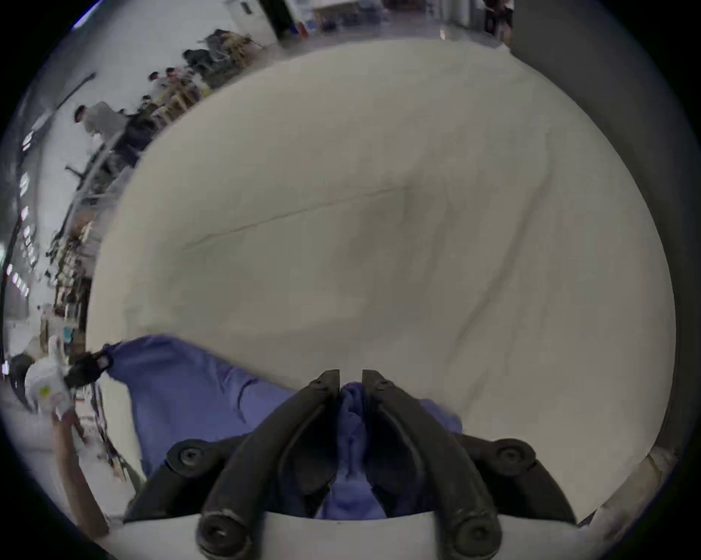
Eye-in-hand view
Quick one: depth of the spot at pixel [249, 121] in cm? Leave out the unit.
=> 36.8
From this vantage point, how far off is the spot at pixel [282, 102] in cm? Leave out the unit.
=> 36.9
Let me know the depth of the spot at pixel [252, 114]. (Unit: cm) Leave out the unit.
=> 38.1
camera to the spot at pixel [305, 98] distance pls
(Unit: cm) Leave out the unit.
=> 35.1
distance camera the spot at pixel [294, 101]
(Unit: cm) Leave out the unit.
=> 35.6
